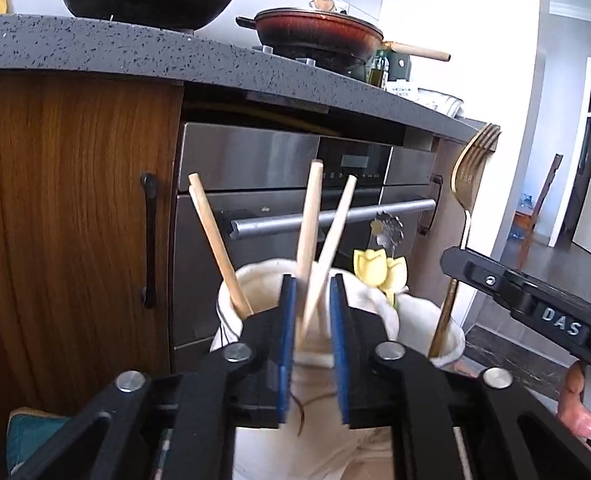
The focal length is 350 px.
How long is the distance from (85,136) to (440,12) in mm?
1295

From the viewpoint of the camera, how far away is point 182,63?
269 millimetres

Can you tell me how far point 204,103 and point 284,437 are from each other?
37.3 cm

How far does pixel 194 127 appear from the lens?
0.336 meters

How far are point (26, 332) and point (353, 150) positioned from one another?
0.519m

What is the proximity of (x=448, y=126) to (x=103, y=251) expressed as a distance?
0.694m

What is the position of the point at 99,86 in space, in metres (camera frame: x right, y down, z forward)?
(-0.179, -0.132, 0.251)

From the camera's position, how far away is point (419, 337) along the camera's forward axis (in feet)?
0.778

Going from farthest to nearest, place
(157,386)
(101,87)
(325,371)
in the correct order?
(101,87), (325,371), (157,386)

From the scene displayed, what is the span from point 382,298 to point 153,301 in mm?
288

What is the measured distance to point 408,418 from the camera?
5.7 centimetres

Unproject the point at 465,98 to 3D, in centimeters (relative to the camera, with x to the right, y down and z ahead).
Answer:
(59.8, -48.5, 102.7)

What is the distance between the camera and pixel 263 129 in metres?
0.401

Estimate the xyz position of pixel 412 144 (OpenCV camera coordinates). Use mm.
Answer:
(281, -225, 769)

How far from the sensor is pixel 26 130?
219 millimetres

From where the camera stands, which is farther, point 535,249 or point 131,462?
point 535,249

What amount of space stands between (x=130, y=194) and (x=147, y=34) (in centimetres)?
15.6

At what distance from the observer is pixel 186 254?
39.1 centimetres

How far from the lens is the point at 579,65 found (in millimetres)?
2230

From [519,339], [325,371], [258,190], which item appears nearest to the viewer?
[325,371]

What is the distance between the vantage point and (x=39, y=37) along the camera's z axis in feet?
0.574

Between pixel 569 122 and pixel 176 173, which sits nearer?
pixel 176 173

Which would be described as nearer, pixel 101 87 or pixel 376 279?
pixel 376 279
